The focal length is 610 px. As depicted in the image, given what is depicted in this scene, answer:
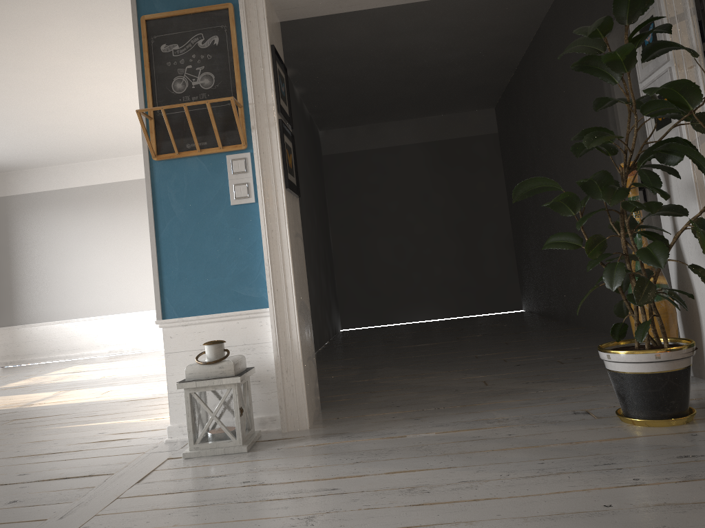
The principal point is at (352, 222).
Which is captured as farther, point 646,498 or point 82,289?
point 82,289

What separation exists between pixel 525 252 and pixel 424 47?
3.23 metres

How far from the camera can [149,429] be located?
11.0ft

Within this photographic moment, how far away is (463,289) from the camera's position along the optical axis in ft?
29.0

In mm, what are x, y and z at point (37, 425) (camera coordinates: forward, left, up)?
(3851, 1991, -1288)

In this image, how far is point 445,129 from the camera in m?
9.08

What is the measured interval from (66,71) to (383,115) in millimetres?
4298

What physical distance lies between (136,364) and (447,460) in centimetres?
589

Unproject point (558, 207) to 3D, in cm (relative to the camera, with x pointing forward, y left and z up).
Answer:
(254, -86, 6)

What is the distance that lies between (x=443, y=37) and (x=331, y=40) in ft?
3.73

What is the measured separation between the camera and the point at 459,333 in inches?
257

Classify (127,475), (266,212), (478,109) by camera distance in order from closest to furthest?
(127,475) < (266,212) < (478,109)

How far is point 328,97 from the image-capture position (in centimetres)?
764

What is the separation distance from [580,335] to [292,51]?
12.4 feet

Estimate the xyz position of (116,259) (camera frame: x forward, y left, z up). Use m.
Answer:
(9.30, 3.60, -0.57)

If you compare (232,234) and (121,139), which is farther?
(121,139)

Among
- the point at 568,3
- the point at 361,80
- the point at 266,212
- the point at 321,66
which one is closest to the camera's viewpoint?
the point at 266,212

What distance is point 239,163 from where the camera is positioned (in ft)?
10.1

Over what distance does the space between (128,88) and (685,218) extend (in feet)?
18.2

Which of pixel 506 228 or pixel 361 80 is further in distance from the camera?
pixel 506 228

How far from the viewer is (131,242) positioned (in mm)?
9313

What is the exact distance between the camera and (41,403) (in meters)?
4.82

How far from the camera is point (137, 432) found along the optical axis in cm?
332
